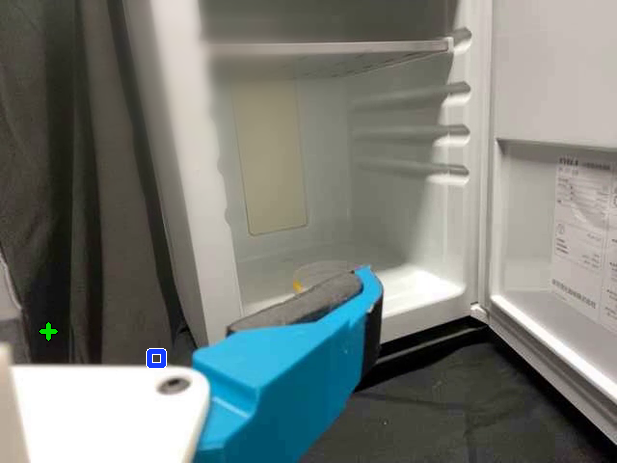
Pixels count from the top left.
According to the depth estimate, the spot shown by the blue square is 32.0 in from the camera.
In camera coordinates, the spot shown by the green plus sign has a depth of 30.4 in.
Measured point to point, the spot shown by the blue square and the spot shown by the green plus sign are 7.5 in apart.
